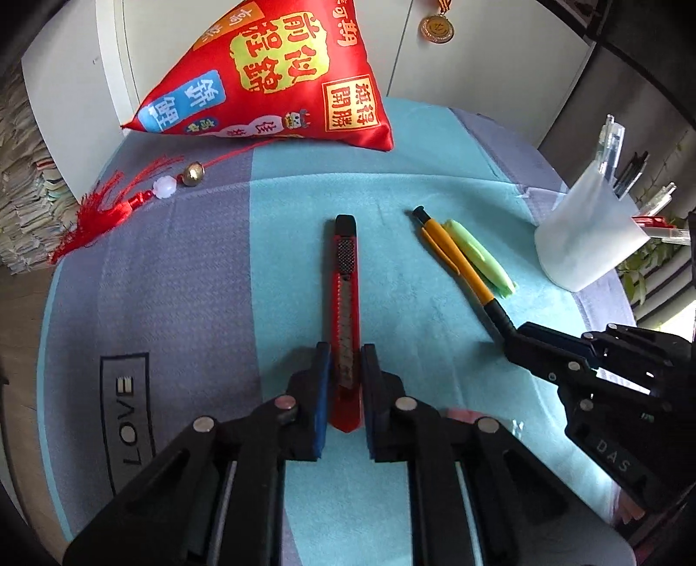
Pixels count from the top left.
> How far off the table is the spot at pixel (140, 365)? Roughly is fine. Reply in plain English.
Its height is 0 mm.
